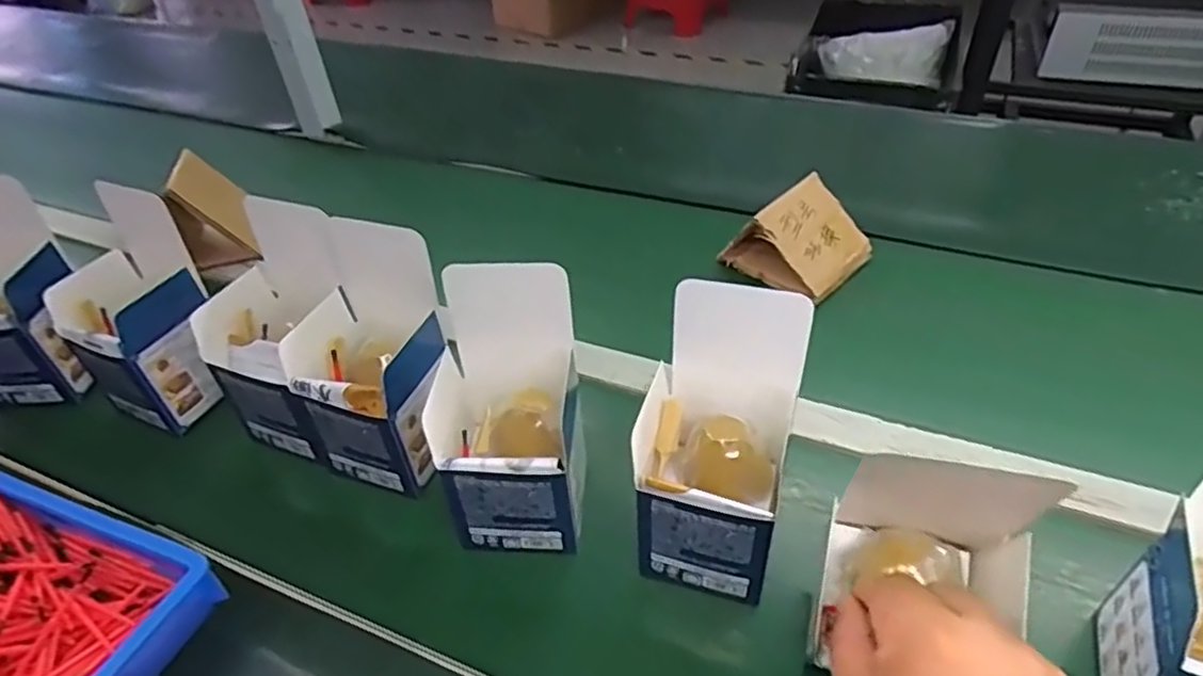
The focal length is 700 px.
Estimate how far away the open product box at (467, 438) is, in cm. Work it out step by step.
Edges: (504, 263), (504, 549)
Physical span ≈ 18.9 cm
Apparent span = 549 − 263 = 286 px
Depth = focal length × physical span / apparent span = 700 × 18.9 / 286 = 46.3 cm
